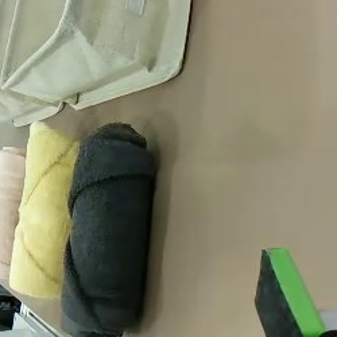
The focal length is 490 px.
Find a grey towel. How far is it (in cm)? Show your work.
Location: (111, 228)
Opposite edges: (70, 230), (150, 237)
Span in the image = √((150 - 70)² + (237 - 230)²) = 80 px
True span ≈ 7.7 cm
Depth = focal length × true span / span in the image = 490 × 7.7 / 80 = 47.2 cm
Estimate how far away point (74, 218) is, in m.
0.470
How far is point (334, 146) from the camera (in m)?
0.312
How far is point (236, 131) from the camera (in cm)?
40.6
